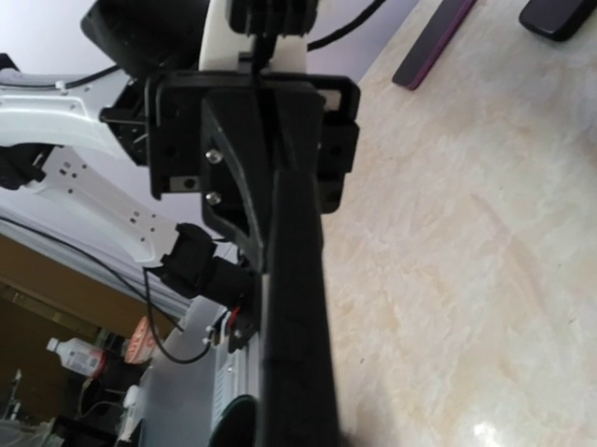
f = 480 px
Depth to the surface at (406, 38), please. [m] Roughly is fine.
~0.63 m.

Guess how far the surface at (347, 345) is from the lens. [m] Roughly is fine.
~0.41 m.

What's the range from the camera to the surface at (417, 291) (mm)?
~361 mm.

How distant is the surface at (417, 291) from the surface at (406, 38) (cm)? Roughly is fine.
~42 cm.

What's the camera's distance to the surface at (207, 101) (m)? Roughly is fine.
~0.19 m.

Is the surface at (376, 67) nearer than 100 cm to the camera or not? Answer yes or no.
Yes.

